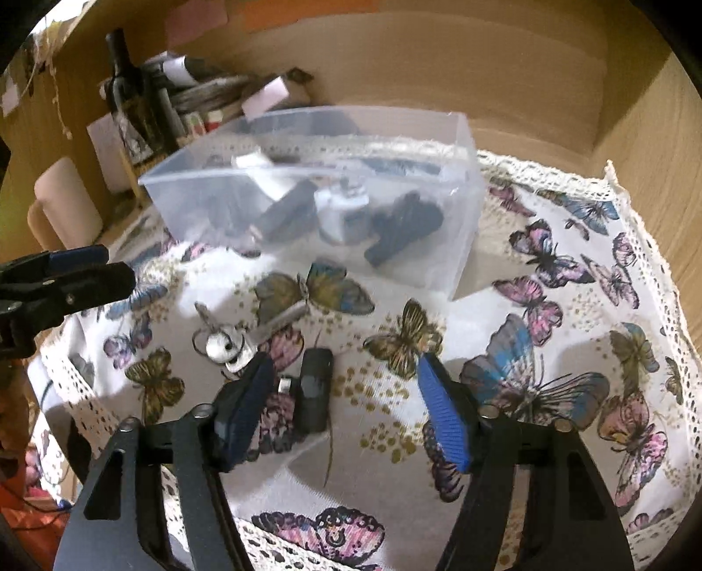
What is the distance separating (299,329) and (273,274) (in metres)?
0.050

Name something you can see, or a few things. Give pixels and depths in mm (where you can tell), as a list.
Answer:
- white fob [228,343]: 150 mm
- cream cylinder [66,207]

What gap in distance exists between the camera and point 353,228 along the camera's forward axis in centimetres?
14.8

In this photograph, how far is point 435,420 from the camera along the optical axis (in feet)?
0.290

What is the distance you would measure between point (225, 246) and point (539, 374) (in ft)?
0.787

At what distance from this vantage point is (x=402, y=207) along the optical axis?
12.5 cm

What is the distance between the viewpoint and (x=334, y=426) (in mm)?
116

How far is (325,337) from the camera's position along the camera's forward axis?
150 millimetres

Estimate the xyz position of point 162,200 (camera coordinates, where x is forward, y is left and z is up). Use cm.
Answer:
(18.2, 15.4, 7.7)

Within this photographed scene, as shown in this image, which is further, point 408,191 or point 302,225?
point 302,225

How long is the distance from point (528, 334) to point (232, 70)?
0.518m

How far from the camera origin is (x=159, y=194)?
178 millimetres

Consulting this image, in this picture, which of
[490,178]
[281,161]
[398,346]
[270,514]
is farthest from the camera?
[281,161]

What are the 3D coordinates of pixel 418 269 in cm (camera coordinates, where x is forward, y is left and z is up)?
(15.6, -4.3, 1.2)

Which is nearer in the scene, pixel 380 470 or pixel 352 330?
pixel 380 470

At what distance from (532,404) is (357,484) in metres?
0.097

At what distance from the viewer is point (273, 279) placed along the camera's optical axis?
0.181 metres

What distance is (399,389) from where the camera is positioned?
0.127 metres
